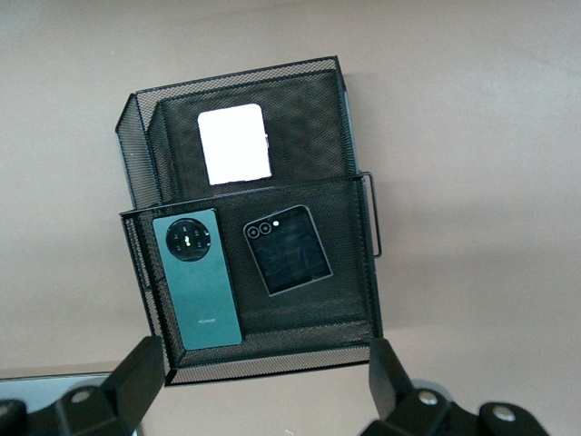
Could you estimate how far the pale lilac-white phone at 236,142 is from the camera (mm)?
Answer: 404 mm
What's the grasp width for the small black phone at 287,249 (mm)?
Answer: 68 mm
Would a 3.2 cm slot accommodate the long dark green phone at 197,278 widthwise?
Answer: no
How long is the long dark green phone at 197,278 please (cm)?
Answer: 15.2 cm
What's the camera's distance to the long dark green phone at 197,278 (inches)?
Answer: 14.8 in
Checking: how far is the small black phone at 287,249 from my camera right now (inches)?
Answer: 14.4 in
